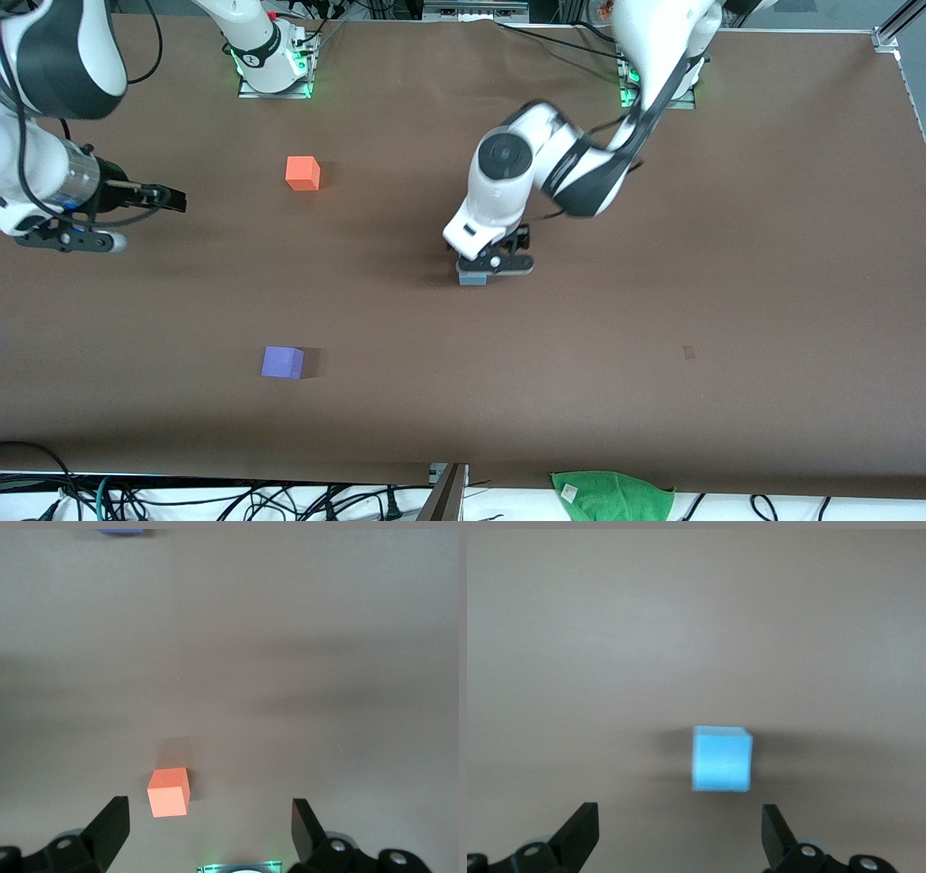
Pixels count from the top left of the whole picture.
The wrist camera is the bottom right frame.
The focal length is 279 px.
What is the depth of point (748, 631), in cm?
33.7
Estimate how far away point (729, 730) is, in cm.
32.4
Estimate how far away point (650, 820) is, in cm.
37.0
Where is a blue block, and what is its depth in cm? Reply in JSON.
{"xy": [722, 758], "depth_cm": 28.5}
